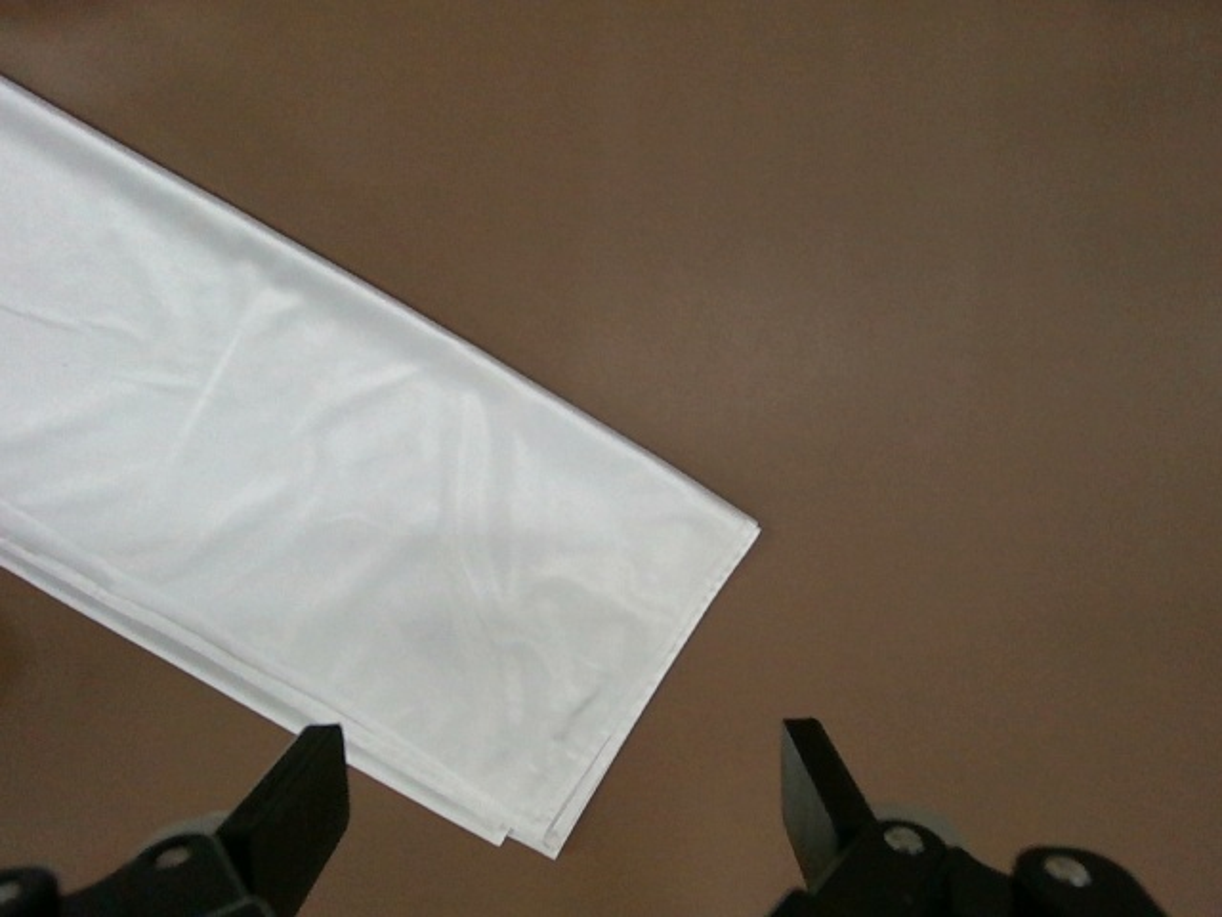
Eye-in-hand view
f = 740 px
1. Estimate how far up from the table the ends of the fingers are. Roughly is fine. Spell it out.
four hundred forty-four millimetres
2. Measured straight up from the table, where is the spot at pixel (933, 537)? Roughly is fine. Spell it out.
zero millimetres
